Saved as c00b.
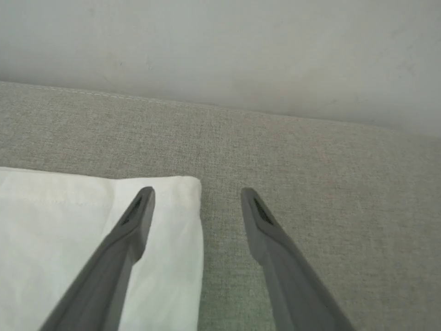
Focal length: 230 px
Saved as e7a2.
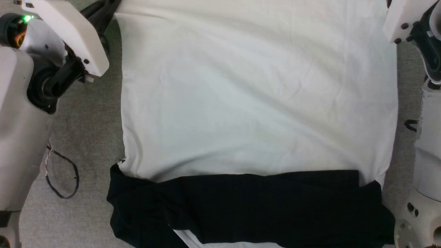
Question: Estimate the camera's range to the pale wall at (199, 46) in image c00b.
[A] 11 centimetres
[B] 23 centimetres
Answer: B

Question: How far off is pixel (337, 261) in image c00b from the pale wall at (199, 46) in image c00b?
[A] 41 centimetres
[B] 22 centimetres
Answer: B

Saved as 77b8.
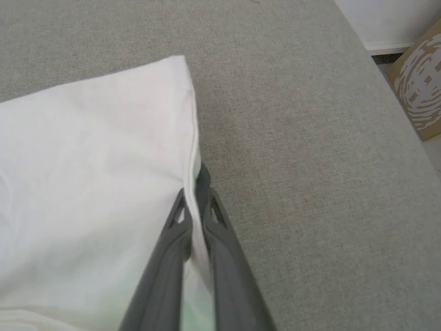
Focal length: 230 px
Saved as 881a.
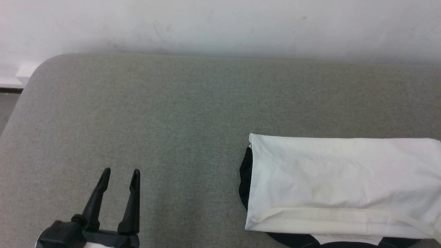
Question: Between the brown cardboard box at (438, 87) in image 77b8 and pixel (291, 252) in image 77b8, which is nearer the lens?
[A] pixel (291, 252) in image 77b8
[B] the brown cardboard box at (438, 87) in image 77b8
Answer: A

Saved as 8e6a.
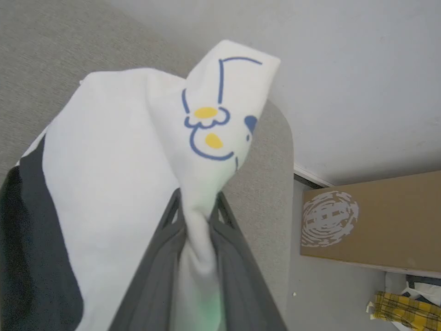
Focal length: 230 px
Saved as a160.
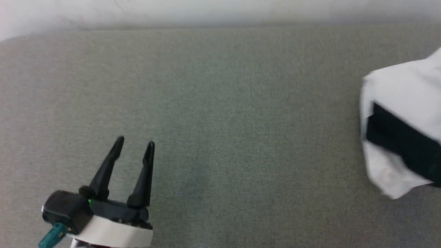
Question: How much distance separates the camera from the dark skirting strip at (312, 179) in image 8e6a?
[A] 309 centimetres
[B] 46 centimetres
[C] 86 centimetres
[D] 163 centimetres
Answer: C

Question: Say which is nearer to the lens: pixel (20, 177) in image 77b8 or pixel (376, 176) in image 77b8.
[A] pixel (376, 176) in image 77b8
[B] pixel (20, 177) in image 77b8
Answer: B

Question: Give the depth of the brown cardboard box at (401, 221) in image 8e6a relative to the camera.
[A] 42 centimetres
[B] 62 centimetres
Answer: B

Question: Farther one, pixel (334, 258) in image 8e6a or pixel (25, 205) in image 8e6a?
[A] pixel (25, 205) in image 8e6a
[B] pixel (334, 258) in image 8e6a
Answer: B

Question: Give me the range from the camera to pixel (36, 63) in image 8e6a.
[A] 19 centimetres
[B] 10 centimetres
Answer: A

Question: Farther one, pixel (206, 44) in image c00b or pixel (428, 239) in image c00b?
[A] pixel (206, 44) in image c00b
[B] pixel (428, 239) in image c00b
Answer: A

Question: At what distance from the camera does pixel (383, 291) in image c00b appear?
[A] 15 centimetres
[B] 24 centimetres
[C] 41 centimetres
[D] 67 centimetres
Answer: A

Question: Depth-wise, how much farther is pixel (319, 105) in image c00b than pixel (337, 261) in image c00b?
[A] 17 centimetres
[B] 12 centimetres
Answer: A

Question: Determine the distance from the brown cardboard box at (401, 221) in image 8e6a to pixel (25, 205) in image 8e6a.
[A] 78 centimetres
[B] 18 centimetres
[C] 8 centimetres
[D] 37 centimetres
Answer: A

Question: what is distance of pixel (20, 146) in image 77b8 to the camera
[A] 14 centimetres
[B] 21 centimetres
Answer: A

